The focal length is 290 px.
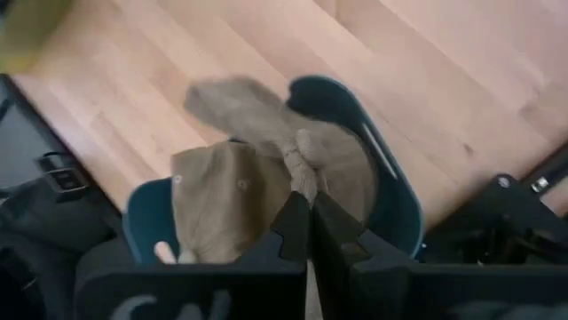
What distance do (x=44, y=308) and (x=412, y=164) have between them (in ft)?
2.826

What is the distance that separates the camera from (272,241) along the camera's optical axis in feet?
0.220

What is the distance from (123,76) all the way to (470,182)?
50.4 centimetres

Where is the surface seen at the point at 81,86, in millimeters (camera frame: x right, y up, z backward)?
(-337, 120, -478)

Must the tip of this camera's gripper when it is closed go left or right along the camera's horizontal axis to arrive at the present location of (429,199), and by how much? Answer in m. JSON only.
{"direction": "right", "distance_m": 0.160}

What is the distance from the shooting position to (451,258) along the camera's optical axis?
30.9cm

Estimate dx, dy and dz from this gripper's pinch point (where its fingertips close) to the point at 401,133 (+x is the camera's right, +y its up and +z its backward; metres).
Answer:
(0.130, 0.048, -0.229)

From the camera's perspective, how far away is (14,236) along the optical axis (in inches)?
29.10

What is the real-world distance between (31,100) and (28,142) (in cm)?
7.8

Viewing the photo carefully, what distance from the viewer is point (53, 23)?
1.542ft

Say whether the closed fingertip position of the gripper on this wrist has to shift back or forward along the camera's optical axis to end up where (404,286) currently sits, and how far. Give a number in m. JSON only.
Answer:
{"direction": "back", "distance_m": 0.070}

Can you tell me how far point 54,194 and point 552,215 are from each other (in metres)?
0.621

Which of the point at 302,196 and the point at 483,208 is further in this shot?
the point at 483,208

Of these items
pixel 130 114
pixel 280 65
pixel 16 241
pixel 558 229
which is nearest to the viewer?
pixel 558 229

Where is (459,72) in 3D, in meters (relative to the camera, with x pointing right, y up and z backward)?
(0.197, 0.096, -0.318)

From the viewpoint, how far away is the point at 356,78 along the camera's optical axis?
351mm

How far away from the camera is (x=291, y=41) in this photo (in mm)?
372

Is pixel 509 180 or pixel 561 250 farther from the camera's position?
pixel 509 180

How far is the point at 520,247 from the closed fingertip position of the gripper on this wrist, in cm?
19.3

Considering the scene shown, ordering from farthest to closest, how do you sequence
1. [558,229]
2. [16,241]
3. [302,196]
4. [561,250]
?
[16,241]
[558,229]
[561,250]
[302,196]

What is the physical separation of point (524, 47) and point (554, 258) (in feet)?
0.741

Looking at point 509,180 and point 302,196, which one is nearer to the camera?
point 302,196

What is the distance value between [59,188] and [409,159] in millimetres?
493

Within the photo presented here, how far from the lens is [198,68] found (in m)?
0.412

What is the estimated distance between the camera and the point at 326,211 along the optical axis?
0.085 metres

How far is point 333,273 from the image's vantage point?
7.4 centimetres

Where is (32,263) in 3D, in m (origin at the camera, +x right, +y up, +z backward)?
(-0.628, -0.264, -0.717)
